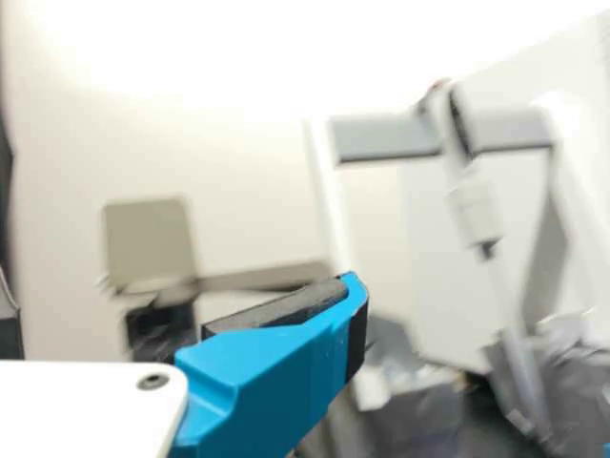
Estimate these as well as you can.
The depth at the point at <283, 86> is 1.046m.
The depth at the point at <365, 415> is 0.354m.
The depth at the point at <199, 174> is 0.999m.
The depth at the point at <486, 198> is 0.388m.
The depth at the point at <435, 42> is 1.113m.
